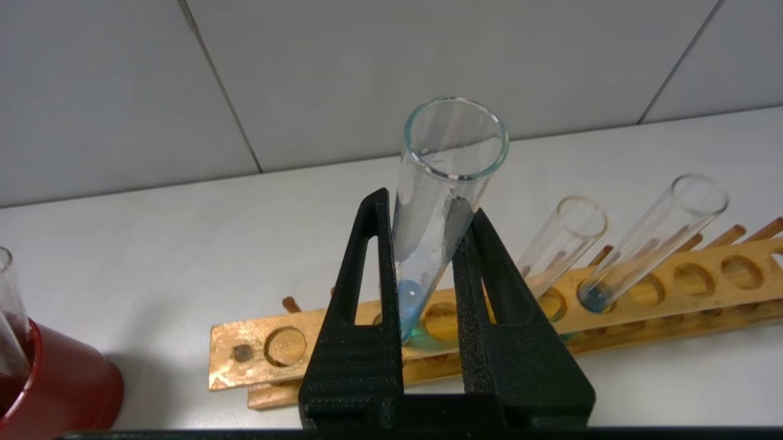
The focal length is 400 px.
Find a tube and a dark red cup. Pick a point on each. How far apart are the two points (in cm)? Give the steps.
Tube: pixel (692, 202), depth ≈ 14.0 cm
Dark red cup: pixel (69, 401), depth ≈ 23.1 cm
Gap in the image plane ≈ 31.9 cm
Depth gap = 23.1 - 14.0 = 9.1 cm
Total distance = √(gap in the image plane² + depth gap²) = √(31.9² + 9.1²) = 33.2 cm
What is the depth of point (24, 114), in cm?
30.9
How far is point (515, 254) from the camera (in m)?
0.343
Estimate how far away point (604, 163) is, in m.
0.397
